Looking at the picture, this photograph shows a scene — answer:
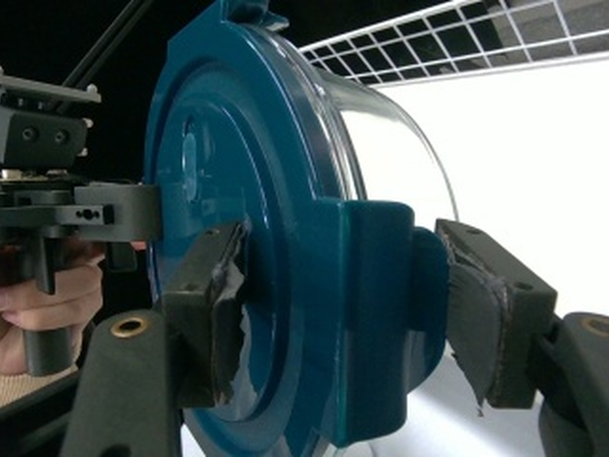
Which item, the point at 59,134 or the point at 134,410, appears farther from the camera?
the point at 59,134

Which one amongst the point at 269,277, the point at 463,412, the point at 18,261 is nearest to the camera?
the point at 269,277

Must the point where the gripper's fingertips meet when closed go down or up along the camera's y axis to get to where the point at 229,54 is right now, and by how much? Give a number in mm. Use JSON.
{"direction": "up", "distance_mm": 49}

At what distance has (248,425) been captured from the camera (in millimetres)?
125

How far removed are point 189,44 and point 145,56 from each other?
1068 millimetres

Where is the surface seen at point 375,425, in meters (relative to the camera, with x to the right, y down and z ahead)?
(0.014, 0.038, 0.079)

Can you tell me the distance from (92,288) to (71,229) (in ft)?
0.25

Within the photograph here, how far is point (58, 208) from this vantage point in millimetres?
177

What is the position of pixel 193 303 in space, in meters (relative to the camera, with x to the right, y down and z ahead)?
(-0.018, 0.012, 0.068)

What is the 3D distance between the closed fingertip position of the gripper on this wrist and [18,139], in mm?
204

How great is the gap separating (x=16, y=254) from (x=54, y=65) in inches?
37.08

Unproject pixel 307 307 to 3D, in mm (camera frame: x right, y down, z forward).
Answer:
(1, 16, 83)

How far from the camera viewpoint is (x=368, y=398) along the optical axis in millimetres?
77

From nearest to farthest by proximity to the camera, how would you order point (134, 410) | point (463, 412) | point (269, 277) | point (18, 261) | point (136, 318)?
1. point (134, 410)
2. point (136, 318)
3. point (269, 277)
4. point (18, 261)
5. point (463, 412)

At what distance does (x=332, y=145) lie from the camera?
8.3 centimetres

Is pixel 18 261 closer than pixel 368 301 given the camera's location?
No

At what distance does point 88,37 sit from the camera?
0.98 meters

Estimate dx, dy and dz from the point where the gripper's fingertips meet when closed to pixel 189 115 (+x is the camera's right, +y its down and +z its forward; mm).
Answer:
(-49, -46, 32)

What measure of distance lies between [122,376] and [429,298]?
0.197 feet

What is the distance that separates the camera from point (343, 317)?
0.244ft

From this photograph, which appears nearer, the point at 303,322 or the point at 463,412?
the point at 303,322

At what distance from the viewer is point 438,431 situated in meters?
0.36

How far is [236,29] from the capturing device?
0.10 metres

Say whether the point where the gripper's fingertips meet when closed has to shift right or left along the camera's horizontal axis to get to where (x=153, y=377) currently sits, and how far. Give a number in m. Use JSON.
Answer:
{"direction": "left", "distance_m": 0.028}

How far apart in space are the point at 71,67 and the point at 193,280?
1132 mm

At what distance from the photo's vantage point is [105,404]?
0.155ft

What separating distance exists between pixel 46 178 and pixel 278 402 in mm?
208
